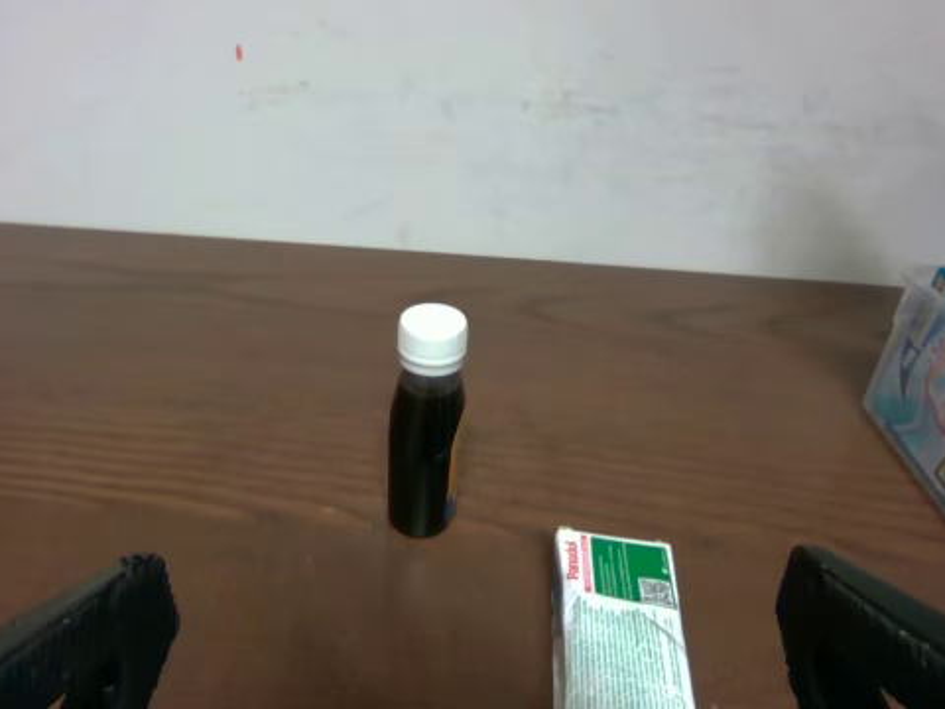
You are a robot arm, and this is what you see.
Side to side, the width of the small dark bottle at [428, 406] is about three centimetres.
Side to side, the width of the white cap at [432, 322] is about three centimetres.
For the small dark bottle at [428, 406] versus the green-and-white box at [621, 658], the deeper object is the small dark bottle.
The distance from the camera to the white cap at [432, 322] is twenty-seven centimetres.
